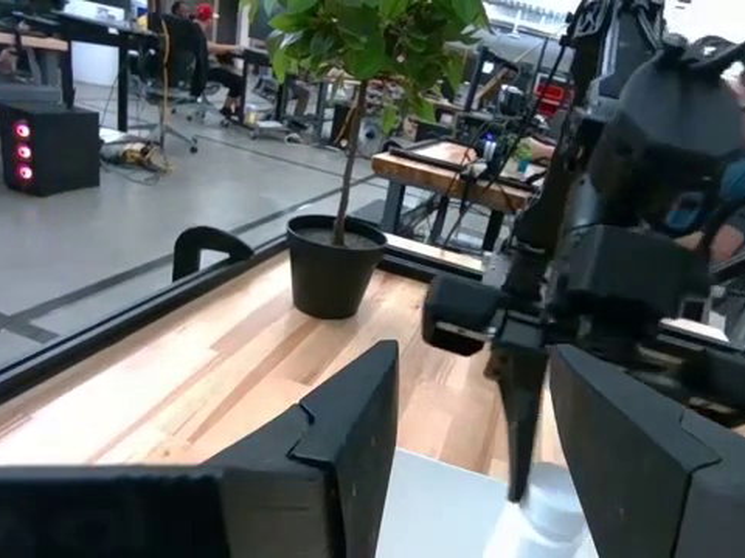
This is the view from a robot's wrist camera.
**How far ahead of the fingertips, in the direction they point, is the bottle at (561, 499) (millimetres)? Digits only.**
100

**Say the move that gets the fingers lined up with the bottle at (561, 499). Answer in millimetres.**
51 right / 130 down

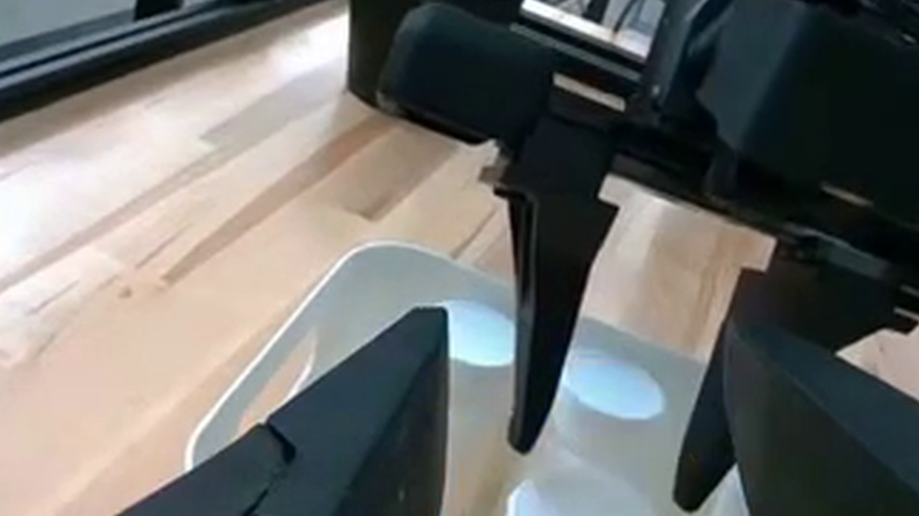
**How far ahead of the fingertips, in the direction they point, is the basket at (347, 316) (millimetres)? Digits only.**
187

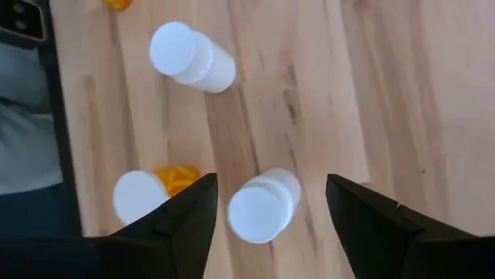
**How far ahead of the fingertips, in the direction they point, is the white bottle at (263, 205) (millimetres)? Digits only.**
35

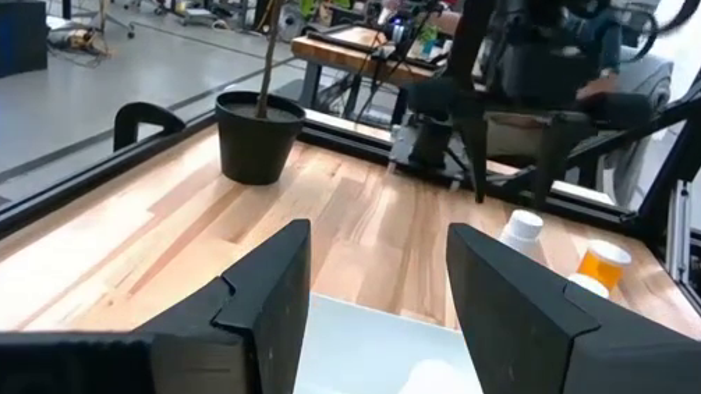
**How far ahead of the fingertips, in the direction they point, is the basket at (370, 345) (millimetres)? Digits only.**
157

